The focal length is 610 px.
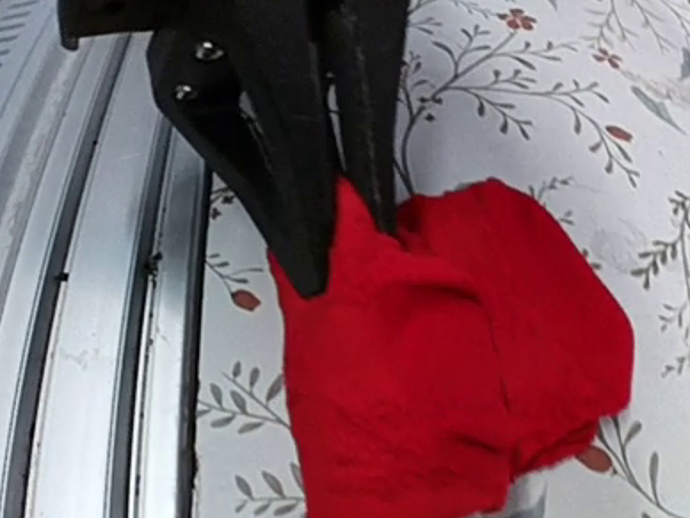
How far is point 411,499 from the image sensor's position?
101mm

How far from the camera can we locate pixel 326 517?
4.16 inches

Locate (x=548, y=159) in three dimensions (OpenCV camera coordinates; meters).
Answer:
(0.072, -0.036, 0.206)

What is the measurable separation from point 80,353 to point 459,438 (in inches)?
4.21

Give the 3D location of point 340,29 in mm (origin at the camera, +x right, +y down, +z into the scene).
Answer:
(-1, -54, 136)

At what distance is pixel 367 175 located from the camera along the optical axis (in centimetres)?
13.6

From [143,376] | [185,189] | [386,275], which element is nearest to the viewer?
[386,275]

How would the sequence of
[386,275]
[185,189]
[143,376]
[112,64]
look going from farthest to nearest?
1. [112,64]
2. [185,189]
3. [143,376]
4. [386,275]

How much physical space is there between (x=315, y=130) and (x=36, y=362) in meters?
0.102

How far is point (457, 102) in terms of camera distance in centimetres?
22.3

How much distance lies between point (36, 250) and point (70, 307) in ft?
0.087

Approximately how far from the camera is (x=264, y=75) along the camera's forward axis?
0.390 ft

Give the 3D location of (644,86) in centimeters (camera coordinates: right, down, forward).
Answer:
(13.2, -7.6, 23.8)

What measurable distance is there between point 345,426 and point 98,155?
0.470 ft

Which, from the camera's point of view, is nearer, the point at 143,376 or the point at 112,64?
the point at 143,376

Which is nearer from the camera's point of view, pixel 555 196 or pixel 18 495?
pixel 18 495

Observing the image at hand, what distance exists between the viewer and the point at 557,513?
134 mm

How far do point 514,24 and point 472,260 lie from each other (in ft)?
0.502

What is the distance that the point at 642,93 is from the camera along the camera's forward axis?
0.235 meters

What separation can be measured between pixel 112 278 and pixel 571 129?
0.171 metres

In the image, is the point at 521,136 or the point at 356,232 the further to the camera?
the point at 521,136

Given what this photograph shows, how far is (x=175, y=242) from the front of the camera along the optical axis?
18.0 centimetres

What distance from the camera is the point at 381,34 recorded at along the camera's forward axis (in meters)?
0.134
